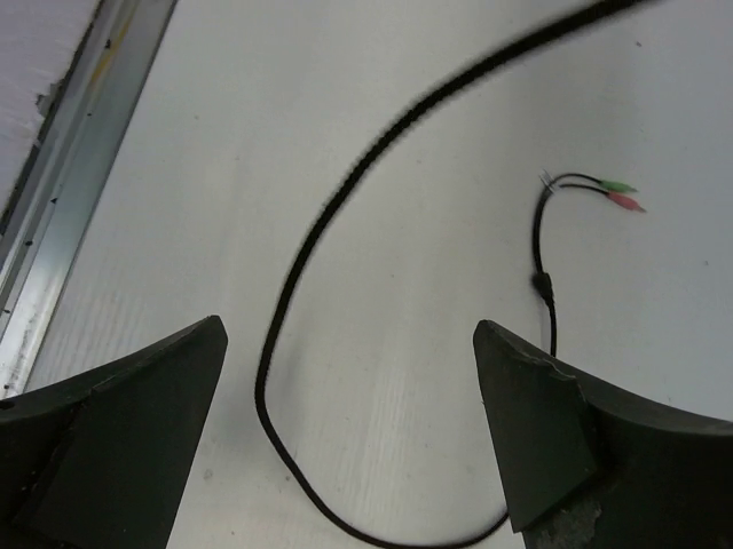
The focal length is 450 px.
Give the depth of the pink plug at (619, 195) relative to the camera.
The pink plug at (619, 195) sits 42.5 cm from the camera.
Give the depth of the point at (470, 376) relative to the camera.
The point at (470, 376) sits 33.6 cm from the camera.
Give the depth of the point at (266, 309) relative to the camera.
The point at (266, 309) sits 29.4 cm from the camera.
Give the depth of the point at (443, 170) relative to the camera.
The point at (443, 170) sits 36.2 cm from the camera.
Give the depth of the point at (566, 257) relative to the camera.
The point at (566, 257) sits 39.0 cm from the camera.
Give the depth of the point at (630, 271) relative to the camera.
The point at (630, 271) sits 41.3 cm from the camera.
